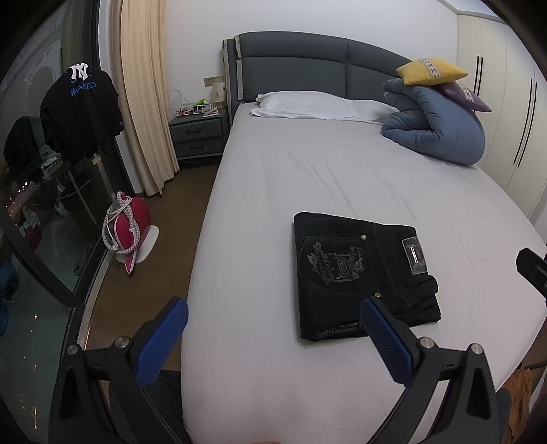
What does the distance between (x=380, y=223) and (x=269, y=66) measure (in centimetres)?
164.0

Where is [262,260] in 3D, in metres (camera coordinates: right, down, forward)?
(-0.017, 0.050, 0.394)

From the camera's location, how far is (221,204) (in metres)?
0.513

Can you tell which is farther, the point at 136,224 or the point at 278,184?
the point at 136,224

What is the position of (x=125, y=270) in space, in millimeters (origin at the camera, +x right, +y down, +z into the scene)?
(-997, 250, 1164)

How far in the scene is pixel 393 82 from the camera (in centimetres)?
85.3

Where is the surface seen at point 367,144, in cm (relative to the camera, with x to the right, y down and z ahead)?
(45.7, -42.3, 84.5)

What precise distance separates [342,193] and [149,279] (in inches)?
46.45

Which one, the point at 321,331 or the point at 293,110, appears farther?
the point at 293,110

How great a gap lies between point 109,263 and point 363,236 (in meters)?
1.625

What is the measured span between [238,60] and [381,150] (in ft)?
4.690

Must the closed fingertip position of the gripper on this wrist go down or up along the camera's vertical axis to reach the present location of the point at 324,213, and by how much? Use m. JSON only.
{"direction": "up", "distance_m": 0.084}

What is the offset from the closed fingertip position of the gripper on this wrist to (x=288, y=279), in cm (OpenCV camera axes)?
(3.2, 4.7, 23.5)

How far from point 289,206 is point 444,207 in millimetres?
548

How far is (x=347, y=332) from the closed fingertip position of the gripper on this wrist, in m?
0.215

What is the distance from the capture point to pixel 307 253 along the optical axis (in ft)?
1.249

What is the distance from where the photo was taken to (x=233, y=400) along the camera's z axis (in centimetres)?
22.1

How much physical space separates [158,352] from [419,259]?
457mm

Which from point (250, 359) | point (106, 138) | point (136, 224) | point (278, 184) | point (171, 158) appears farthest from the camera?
point (171, 158)

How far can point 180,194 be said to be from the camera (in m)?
1.683

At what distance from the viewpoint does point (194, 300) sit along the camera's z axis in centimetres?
33.5

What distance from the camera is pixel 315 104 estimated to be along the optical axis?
125.6cm

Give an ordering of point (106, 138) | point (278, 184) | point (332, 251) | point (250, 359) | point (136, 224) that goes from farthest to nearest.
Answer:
1. point (136, 224)
2. point (106, 138)
3. point (278, 184)
4. point (332, 251)
5. point (250, 359)

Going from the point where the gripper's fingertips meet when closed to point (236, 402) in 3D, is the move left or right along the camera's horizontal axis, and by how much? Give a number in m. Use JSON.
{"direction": "left", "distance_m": 0.048}

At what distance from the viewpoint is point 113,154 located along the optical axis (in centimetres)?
130.0

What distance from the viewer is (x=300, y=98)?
128.7 centimetres

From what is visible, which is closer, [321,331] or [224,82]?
[321,331]
